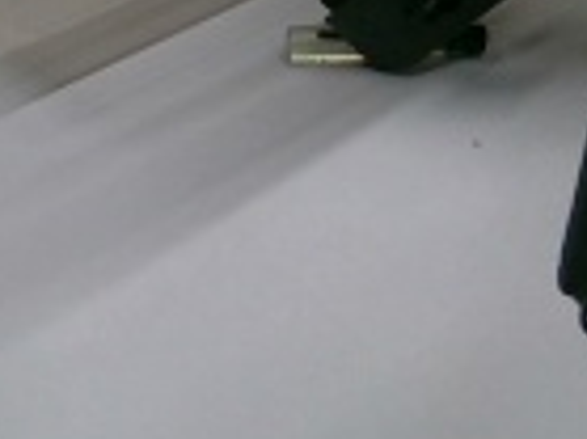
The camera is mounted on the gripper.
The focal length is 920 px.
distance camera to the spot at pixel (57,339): 18 centimetres.
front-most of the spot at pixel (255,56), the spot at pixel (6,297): The spot at pixel (6,297).
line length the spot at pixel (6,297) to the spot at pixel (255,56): 11 centimetres.
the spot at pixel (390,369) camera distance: 18 centimetres.
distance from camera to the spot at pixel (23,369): 17 centimetres.
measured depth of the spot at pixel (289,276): 20 centimetres.
